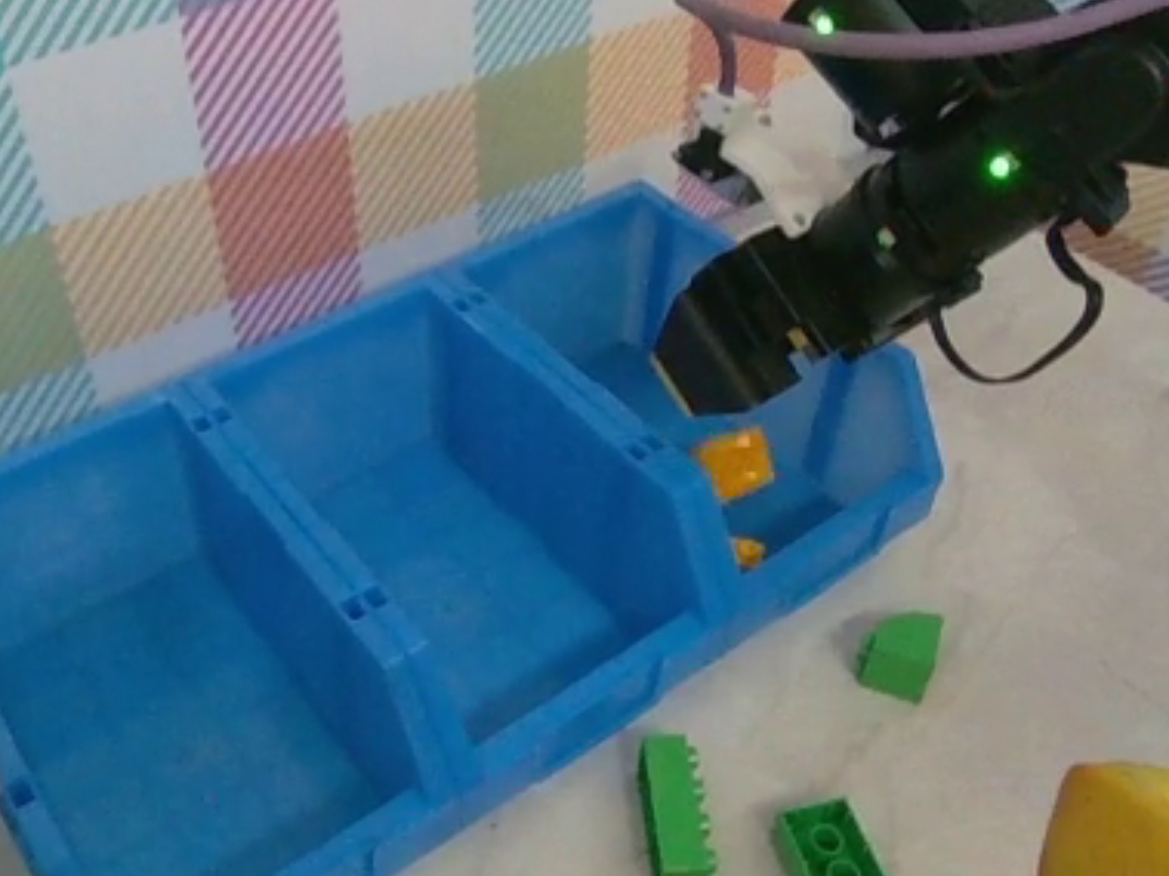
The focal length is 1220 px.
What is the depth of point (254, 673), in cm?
60.0
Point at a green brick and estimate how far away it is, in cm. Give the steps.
Pixel: (905, 649)
Opposite edges: (886, 693), (913, 611)
Apparent size = √((913 - 886)² + (693 - 611)²) = 86 px
Actual size ≈ 4.2 cm
Distance from the camera = focal length · actual size / apparent size = 1220 · 4.2 / 86 = 59.6 cm
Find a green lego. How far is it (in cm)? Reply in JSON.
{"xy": [834, 874], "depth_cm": 50.0}
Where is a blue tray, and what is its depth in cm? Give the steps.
Pixel: (272, 621)
Opposite edges: (320, 323), (551, 769)
Apparent size = √((551 - 320)² + (769 - 323)²) = 502 px
Actual size ≈ 24.6 cm
Distance from the camera = focal length · actual size / apparent size = 1220 · 24.6 / 502 = 59.8 cm
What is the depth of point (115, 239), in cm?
63.7
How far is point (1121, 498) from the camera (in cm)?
67.4
